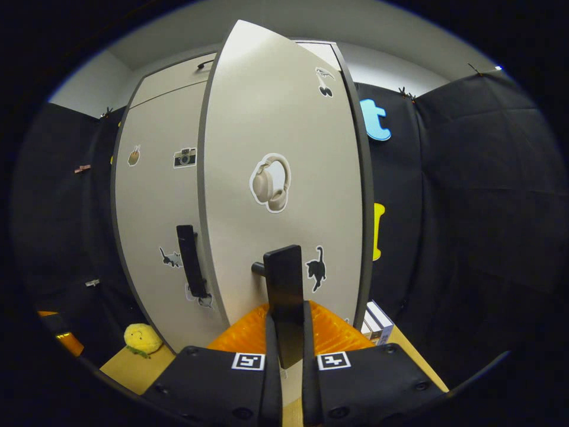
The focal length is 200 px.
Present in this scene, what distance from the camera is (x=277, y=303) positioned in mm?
98

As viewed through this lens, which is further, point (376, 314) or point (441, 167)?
point (441, 167)

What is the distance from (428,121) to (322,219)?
0.946 meters

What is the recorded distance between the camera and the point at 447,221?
59.9cm

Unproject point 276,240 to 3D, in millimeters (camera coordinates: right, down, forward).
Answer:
(-5, 21, 128)

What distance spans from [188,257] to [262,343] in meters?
0.203

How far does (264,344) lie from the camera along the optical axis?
0.073 m

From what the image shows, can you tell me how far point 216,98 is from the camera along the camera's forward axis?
95 millimetres

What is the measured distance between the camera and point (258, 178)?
0.117 meters

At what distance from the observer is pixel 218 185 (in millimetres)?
101

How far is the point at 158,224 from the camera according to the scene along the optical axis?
24.5cm

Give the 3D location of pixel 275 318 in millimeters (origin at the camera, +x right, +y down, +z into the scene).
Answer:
(-5, 70, 96)

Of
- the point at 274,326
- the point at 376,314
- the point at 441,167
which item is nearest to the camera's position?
the point at 274,326

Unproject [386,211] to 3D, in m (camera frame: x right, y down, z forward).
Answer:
(0.413, -0.012, 0.693)

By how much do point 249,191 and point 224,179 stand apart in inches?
0.72

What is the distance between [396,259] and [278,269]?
31.97 inches

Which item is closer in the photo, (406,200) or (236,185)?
(236,185)

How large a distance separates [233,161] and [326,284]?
14.2 cm

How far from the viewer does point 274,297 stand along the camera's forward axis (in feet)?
0.321

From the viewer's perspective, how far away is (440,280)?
597 mm

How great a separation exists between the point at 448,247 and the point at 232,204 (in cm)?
90.1

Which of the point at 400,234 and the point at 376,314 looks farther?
the point at 400,234

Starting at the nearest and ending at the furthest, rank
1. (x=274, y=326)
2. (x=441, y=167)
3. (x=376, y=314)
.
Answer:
(x=274, y=326) < (x=376, y=314) < (x=441, y=167)
